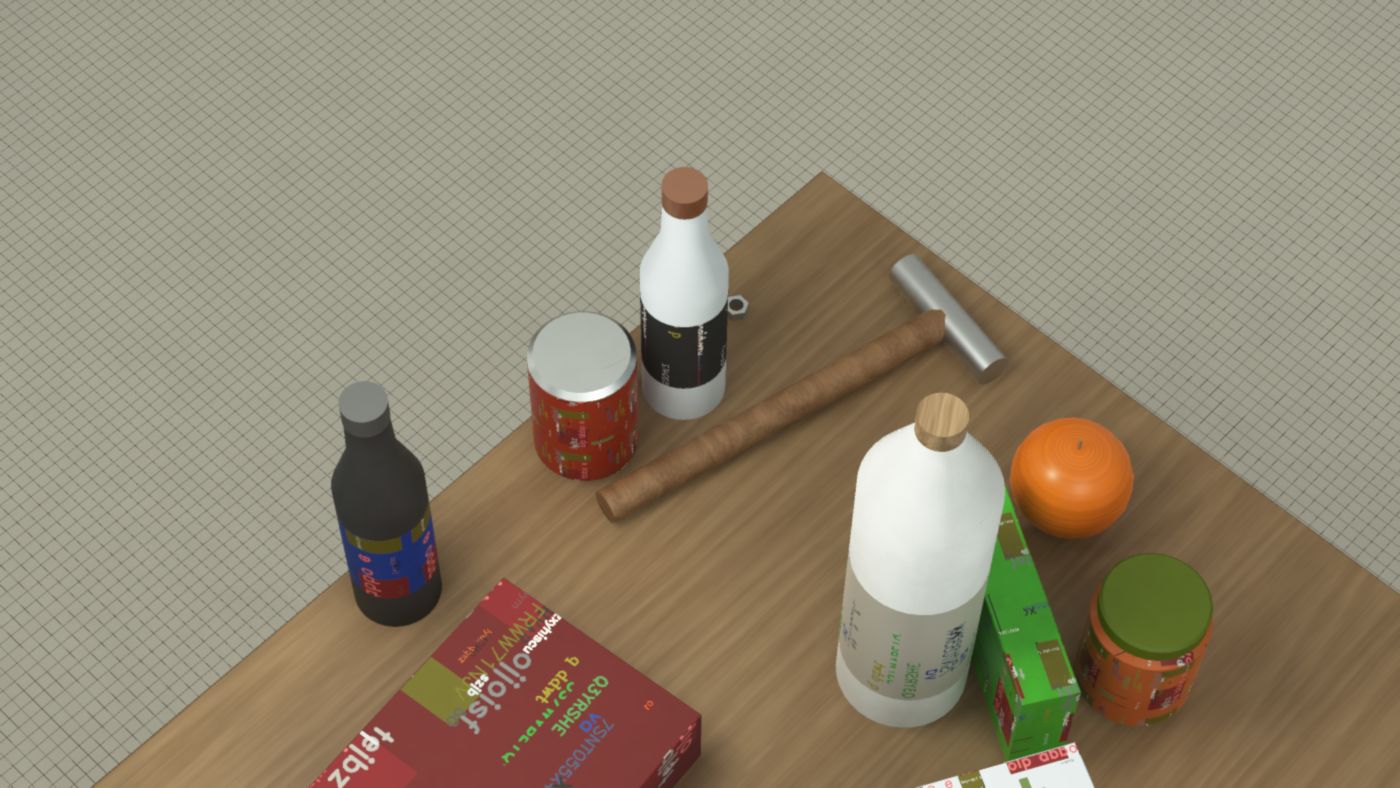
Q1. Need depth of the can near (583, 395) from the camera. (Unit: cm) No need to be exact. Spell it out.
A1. one hundred sixty-seven centimetres

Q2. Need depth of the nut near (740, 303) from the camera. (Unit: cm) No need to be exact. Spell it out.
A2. one hundred eighty-four centimetres

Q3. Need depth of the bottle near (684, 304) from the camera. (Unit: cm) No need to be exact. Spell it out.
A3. one hundred sixty-seven centimetres

